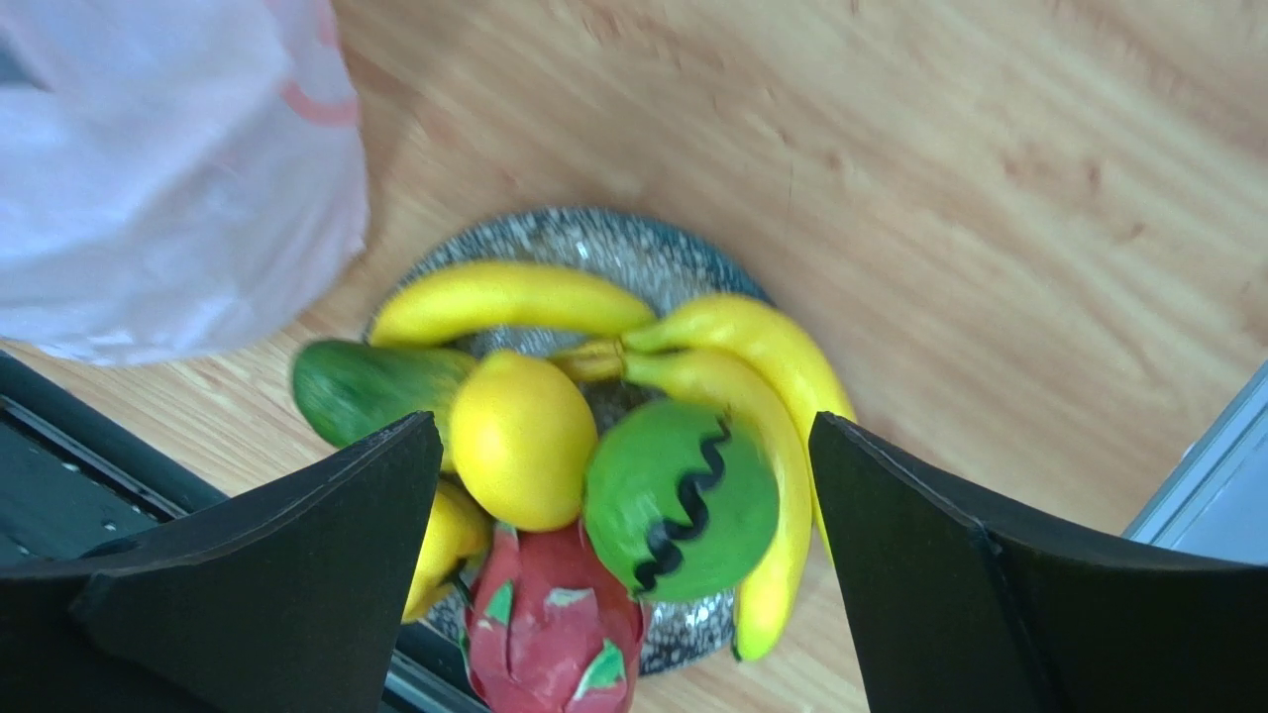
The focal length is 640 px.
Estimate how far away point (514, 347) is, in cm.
35.3
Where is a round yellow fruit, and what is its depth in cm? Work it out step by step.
Location: (522, 438)
Opposite edges: (499, 519), (541, 359)
Size in the image = √((541 - 499)² + (519 - 359)²) = 165 px
Real size ≈ 7.3 cm
Distance from the camera = focal length × real size / size in the image = 640 × 7.3 / 165 = 28.3 cm
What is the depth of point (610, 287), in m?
0.34
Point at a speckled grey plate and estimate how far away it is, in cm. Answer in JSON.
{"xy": [594, 236], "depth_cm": 34.8}
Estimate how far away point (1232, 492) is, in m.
0.37
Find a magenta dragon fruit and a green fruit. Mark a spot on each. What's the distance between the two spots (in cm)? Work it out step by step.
Magenta dragon fruit: at (544, 624), depth ≈ 29.0 cm
Green fruit: at (670, 505), depth ≈ 23.0 cm
Gap across the image ≈ 8.7 cm
Depth gap = 29.0 - 23.0 = 6.0 cm
Straight-line distance = √(gap across the image² + depth gap²) = √(8.7² + 6.0²) = 10.6 cm
